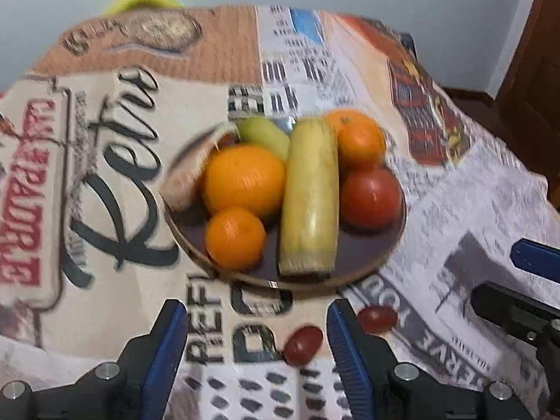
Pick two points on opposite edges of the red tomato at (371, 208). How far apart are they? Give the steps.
Real span: about 4.5 cm
Opposite edges: (371, 168), (371, 231)
Apparent span = 231 - 168 = 63 px
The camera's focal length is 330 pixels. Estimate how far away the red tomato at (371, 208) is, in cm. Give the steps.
Distance from the camera = focal length * real span / apparent span = 330 * 4.5 / 63 = 23.6 cm
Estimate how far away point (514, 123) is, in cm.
162.1
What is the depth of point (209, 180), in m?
0.224
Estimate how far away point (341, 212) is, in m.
0.241
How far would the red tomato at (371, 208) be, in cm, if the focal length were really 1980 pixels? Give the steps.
Distance from the camera = focal length * real span / apparent span = 1980 * 4.5 / 63 = 141.4 cm
